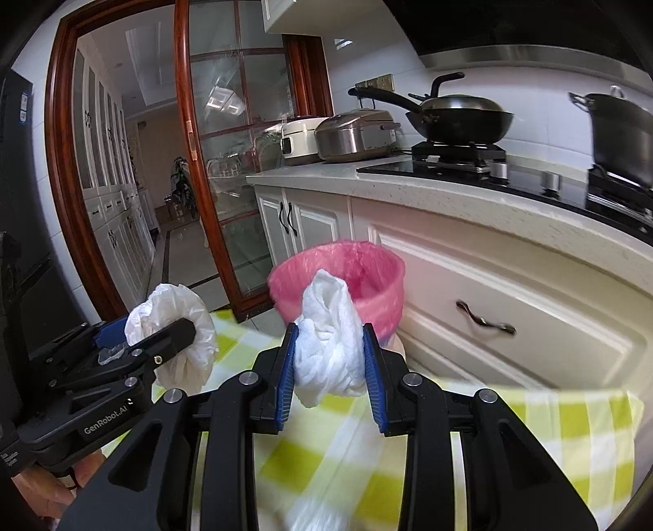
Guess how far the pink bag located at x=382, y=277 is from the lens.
50.8 cm

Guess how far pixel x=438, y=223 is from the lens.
40.0 cm

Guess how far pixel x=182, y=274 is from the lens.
222.5 cm

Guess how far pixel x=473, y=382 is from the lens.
44.3 cm

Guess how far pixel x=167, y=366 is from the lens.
13.4 cm

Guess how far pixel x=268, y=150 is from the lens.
133.8 cm

